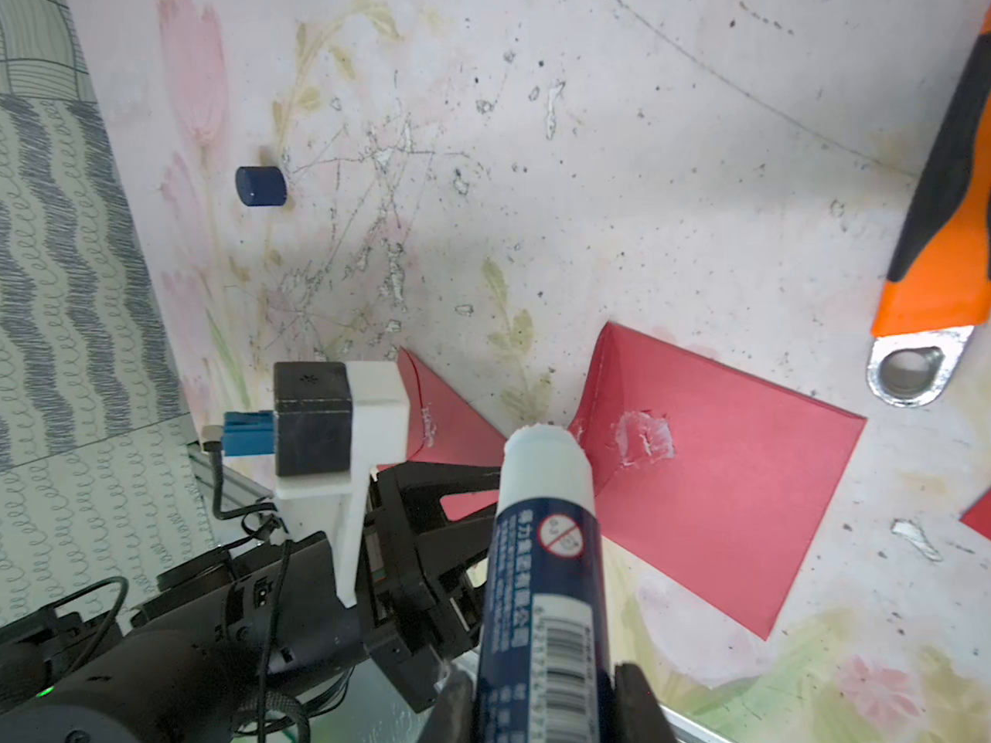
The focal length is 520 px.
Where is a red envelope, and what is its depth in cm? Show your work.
Pixel: (720, 456)
Endpoints: (572, 422), (817, 529)
Apparent size = √((817 - 572)² + (529 - 422)²) = 267 px
Physical size ≈ 11.9 cm
Distance = focal length × physical size / apparent size = 520 × 11.9 / 267 = 23.2 cm
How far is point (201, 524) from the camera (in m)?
0.73
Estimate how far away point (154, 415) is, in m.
0.67
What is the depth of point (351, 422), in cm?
18.6
